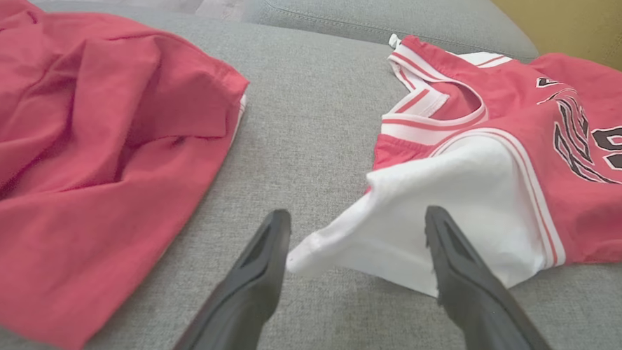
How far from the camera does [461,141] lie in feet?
0.49

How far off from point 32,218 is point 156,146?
6.4cm

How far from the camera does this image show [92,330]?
127 mm

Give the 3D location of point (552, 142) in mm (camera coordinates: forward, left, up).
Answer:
(199, -153, 21)

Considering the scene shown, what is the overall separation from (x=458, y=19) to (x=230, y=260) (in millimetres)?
615

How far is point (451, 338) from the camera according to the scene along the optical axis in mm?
145

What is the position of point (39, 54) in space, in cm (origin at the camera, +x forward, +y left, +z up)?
(15.7, 11.4, 5.1)

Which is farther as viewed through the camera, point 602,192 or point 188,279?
point 602,192

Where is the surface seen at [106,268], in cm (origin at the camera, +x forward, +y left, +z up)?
(13.8, 7.7, -3.6)

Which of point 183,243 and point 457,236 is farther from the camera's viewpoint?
point 183,243

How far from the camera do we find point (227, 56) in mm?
303

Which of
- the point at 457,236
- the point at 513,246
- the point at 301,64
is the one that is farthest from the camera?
the point at 301,64

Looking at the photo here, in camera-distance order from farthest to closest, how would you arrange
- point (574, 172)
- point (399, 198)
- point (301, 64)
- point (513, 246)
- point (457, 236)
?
point (301, 64) → point (574, 172) → point (513, 246) → point (399, 198) → point (457, 236)

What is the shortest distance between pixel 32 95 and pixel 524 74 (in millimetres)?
364

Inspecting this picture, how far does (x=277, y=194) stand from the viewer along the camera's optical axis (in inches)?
7.54

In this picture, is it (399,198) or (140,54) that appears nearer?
(399,198)

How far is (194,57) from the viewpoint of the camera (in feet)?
0.59

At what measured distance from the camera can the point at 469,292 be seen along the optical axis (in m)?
0.07

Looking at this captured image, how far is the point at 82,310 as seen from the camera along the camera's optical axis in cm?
12.8

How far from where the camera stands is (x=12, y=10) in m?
0.23

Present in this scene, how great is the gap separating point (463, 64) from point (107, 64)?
0.28 m

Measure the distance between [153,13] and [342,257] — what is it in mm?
359

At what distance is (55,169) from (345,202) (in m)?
0.13
